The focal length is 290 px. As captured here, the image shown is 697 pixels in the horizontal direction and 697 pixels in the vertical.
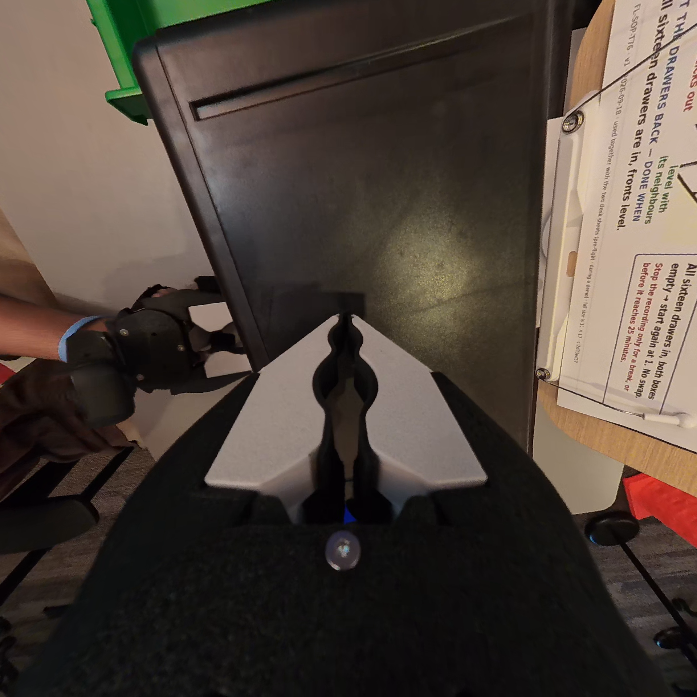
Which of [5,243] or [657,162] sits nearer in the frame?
[657,162]

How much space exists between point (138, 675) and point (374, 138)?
0.160 m

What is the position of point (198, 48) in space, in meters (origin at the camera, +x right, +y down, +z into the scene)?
(-0.056, -0.112, 0.109)

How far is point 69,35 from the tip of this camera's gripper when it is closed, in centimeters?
38.1

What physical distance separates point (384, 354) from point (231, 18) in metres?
0.135

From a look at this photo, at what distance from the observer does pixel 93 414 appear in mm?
174

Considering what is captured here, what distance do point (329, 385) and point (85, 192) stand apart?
38.8 cm

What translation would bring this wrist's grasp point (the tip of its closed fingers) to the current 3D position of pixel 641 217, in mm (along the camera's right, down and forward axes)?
(191, -69, 37)

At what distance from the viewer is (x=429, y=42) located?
0.111 m

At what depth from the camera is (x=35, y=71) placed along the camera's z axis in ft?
0.890

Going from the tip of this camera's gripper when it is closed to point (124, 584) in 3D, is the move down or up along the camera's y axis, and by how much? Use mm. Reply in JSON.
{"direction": "down", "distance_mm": 55}

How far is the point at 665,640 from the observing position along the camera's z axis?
1.997m

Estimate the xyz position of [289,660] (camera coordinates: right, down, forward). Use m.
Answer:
(-0.008, 0.041, 0.039)

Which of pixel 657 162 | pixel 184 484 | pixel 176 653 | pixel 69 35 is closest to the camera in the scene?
pixel 176 653

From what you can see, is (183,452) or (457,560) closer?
(457,560)

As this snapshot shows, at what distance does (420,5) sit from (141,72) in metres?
0.108

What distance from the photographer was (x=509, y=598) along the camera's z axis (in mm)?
44

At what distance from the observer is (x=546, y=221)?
325mm

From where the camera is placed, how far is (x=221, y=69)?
112 millimetres

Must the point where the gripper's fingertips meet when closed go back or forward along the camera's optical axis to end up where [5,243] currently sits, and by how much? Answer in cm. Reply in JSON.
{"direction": "forward", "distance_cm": 19.3}

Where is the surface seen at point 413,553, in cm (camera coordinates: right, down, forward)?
(1.1, 3.4, 4.9)

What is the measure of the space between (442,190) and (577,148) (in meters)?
0.138

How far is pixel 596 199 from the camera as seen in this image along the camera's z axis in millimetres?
203

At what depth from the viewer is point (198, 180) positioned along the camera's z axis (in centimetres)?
12.7

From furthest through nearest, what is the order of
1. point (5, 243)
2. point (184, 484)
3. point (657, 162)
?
point (5, 243)
point (657, 162)
point (184, 484)

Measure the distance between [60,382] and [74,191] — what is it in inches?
11.36

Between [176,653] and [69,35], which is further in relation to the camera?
[69,35]
